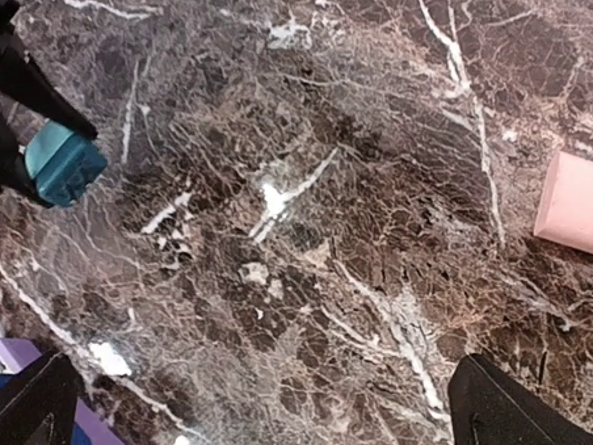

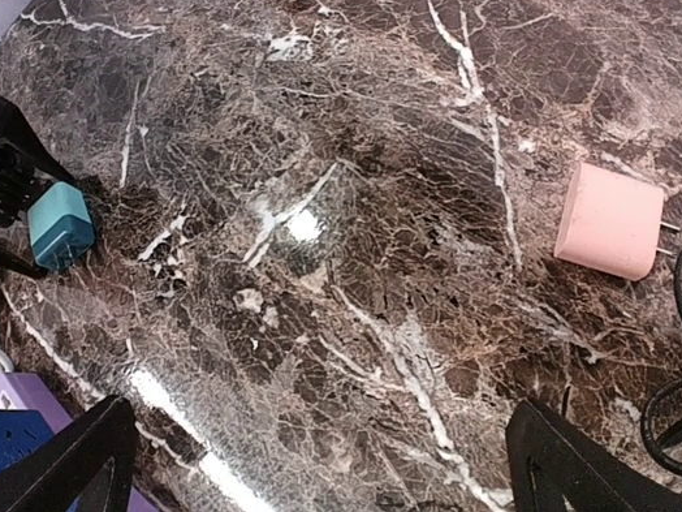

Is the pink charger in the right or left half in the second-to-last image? Right
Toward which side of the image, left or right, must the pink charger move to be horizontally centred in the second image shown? Left
